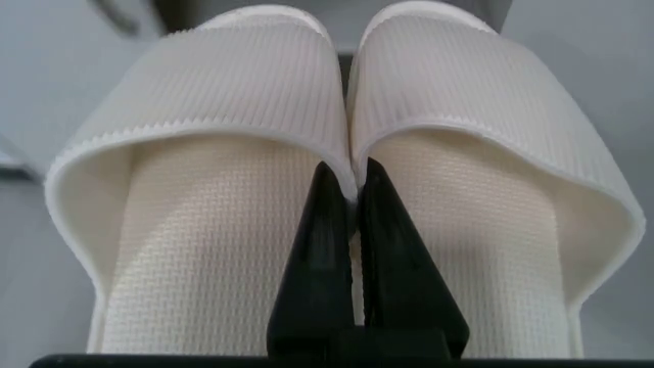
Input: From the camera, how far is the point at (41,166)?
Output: 39.6 cm
